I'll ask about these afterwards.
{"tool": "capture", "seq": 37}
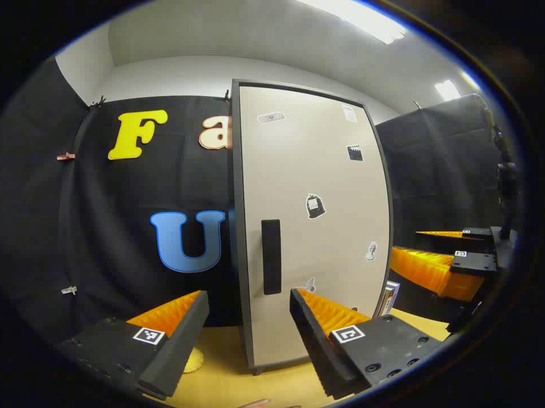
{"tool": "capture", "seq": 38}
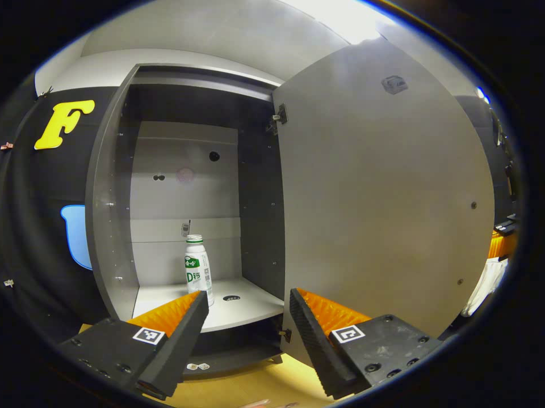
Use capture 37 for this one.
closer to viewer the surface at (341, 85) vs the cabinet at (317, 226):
the cabinet at (317, 226)
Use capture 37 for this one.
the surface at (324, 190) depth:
0.35 m
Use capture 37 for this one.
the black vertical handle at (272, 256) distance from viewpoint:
0.29 m
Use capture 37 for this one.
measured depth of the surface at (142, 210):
0.61 m
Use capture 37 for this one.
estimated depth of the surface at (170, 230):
0.64 m
